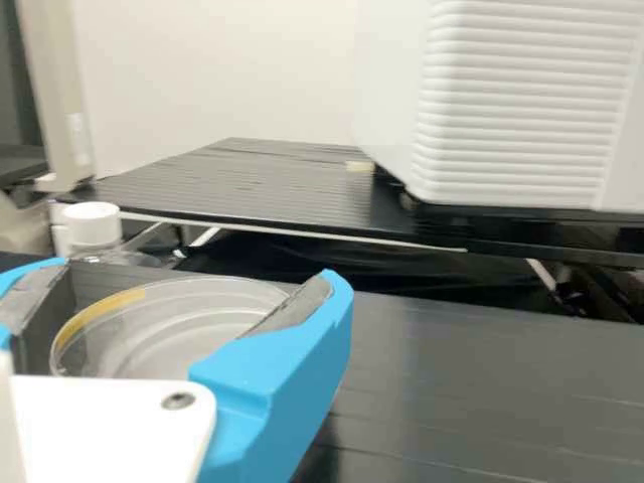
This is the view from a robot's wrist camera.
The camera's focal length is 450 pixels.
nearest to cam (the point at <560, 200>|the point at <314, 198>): The point at <560, 200>.
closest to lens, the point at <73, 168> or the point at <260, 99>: The point at <73, 168>.
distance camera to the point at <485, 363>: 8.5 in.
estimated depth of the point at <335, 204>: 19.6 in.
